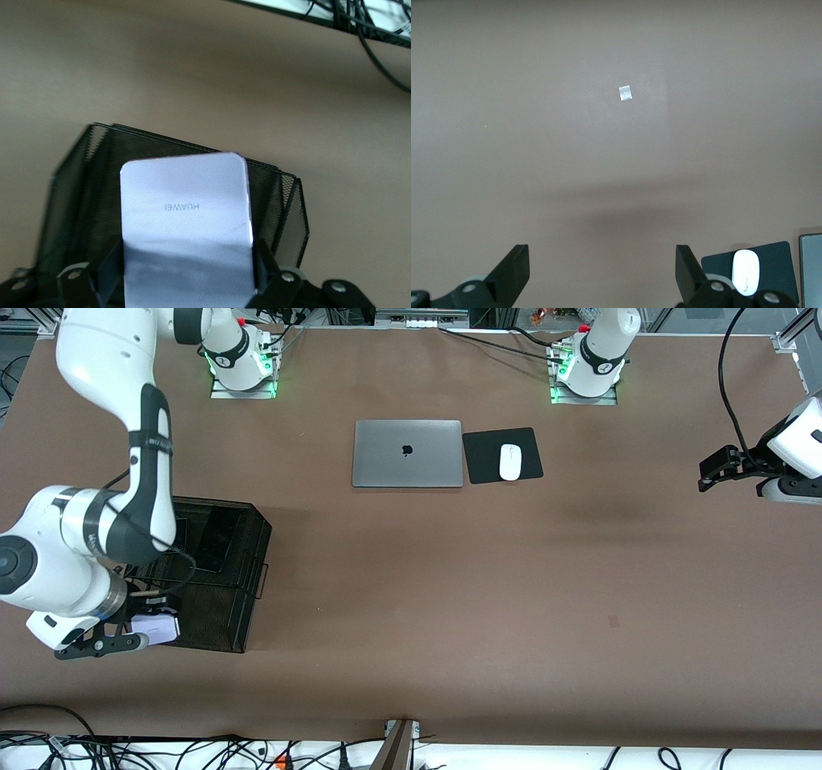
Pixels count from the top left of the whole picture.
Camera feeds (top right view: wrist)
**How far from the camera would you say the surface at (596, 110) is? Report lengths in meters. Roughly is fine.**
I'd say 0.56 m.

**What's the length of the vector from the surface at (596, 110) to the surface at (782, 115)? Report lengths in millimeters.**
About 412 mm.

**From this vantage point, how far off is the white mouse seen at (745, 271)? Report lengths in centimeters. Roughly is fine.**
The camera is 56 cm from the white mouse seen at (745, 271).

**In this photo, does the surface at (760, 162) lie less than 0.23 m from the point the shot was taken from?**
No

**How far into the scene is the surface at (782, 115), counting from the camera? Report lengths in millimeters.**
About 547 mm.

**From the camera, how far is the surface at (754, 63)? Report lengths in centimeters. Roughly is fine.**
Depth: 54 cm.

